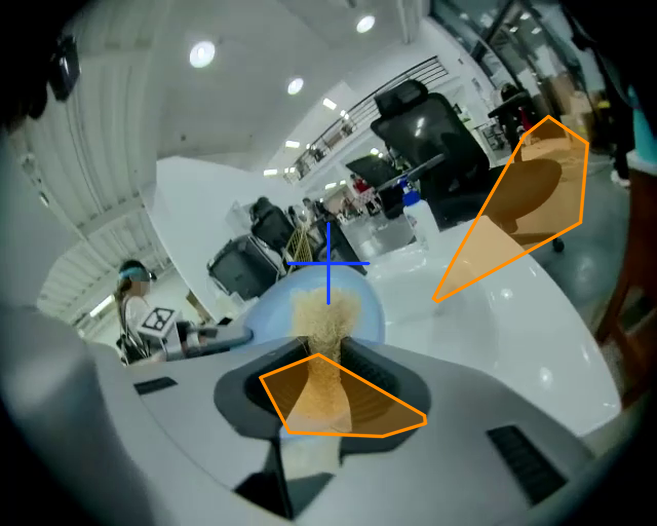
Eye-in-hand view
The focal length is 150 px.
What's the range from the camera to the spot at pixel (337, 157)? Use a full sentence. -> The scene depth at the spot at pixel (337, 157) is 17 feet.
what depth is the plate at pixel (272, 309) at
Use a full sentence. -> The distance between the camera and the plate at pixel (272, 309) comes out to 1 foot.
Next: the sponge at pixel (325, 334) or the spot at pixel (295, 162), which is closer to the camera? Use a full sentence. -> From the camera's viewpoint, the closer of the sponge at pixel (325, 334) and the spot at pixel (295, 162) is the sponge at pixel (325, 334).
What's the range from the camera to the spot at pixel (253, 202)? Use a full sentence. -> The z-distance from the camera to the spot at pixel (253, 202) is 11 feet.
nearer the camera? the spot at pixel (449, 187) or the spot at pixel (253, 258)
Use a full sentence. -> Looking at the spot at pixel (449, 187) and the spot at pixel (253, 258), the camera sits closer to the spot at pixel (449, 187).
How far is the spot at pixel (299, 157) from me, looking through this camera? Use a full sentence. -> The spot at pixel (299, 157) is at a depth of 20 feet.
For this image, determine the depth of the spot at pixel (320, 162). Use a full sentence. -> The picture puts the spot at pixel (320, 162) at a depth of 18 feet.
